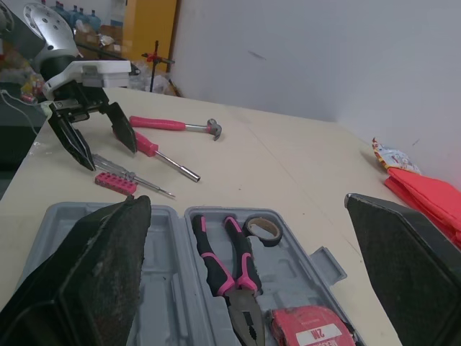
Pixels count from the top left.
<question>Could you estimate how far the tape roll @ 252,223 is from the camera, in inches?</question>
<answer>13</answer>
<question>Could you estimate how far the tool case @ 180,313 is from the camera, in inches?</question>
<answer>8</answer>
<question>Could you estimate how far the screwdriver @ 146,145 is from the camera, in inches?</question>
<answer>16</answer>
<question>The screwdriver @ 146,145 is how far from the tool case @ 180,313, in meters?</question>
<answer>0.27</answer>
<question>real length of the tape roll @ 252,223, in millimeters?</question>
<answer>43</answer>
